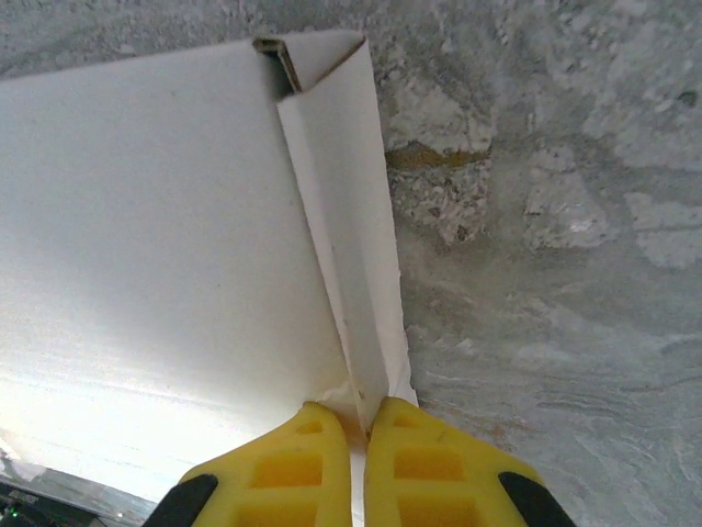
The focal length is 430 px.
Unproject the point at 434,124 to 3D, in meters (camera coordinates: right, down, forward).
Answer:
(0.014, -0.024, 0.072)

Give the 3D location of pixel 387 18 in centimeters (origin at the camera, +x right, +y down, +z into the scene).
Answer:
(0.5, -3.8, 6.5)

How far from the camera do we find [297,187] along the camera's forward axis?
66 mm

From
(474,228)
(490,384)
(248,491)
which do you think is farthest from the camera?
(490,384)

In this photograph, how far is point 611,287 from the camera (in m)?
0.079

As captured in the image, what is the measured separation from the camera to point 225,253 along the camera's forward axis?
0.082 meters

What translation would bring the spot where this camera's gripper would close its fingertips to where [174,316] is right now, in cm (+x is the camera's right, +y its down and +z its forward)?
(-4.3, -2.3, 0.8)

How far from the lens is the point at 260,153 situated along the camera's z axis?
0.065m

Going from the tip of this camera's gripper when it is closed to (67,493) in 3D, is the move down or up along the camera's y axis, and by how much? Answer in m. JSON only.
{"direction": "down", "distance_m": 0.163}

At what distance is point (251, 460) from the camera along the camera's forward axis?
6.9 cm

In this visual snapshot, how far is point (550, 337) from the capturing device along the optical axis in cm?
9.1

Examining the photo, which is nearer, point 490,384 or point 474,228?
point 474,228

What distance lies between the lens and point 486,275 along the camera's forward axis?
0.087 meters

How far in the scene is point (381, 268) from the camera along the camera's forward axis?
8.6 centimetres

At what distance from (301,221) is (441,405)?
0.243ft

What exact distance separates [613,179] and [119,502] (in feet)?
1.268

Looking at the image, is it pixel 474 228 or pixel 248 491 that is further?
pixel 474 228

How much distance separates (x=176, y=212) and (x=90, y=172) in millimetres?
19

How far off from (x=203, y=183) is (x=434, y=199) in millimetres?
42

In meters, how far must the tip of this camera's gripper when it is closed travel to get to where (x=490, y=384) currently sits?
0.036

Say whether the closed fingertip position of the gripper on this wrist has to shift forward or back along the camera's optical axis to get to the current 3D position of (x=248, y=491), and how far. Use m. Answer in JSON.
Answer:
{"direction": "back", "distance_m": 0.033}

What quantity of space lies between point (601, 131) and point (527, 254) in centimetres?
2.5

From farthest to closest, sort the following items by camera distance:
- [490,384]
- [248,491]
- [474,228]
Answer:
[490,384] > [474,228] > [248,491]

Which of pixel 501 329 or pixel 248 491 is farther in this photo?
pixel 501 329

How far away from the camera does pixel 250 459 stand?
0.227 feet

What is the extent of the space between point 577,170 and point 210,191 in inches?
2.41

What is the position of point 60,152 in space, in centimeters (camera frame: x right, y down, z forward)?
(-5.5, -2.1, 8.0)
